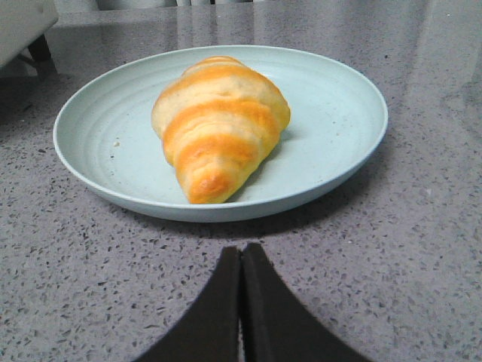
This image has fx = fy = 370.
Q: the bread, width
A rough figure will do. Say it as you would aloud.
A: seven centimetres
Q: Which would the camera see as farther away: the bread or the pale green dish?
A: the pale green dish
